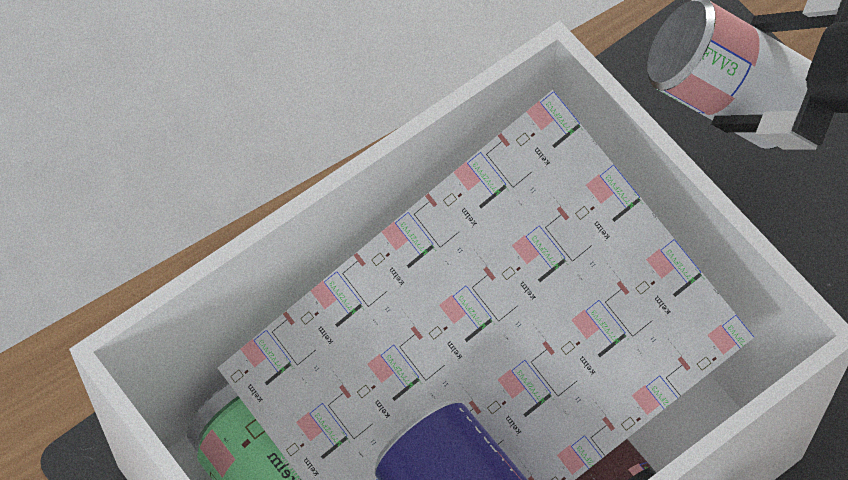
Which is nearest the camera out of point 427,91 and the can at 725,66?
the can at 725,66
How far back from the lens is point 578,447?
1.30 m
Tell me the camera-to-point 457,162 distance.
1.39 m
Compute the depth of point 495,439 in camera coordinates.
1.31 m
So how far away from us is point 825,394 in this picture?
1.31 m
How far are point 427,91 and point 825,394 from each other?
1.29 m
